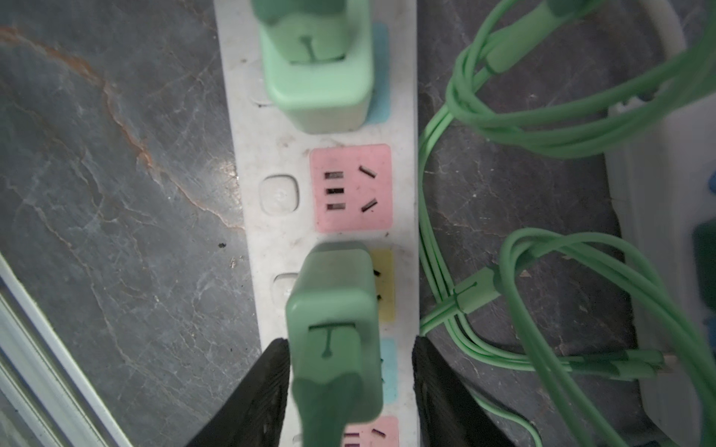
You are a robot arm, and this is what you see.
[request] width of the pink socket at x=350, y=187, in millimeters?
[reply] 33 mm.
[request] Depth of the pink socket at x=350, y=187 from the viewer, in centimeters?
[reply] 10.7 cm.
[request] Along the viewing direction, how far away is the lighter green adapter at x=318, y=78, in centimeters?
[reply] 5.6 cm.
